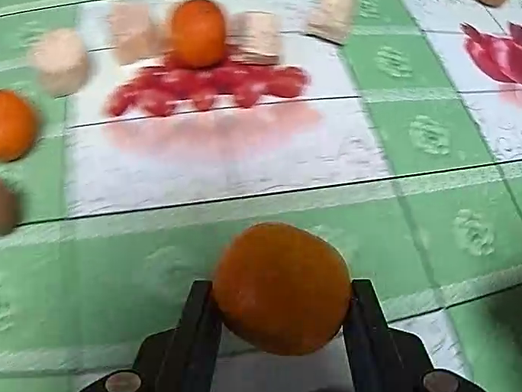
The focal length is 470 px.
open gripper how much for the orange at (279, 283), in millimetres? Approximately 32 mm
Estimate the camera's range to the orange at (279, 283). Give it in millimetres. Approximately 100 mm
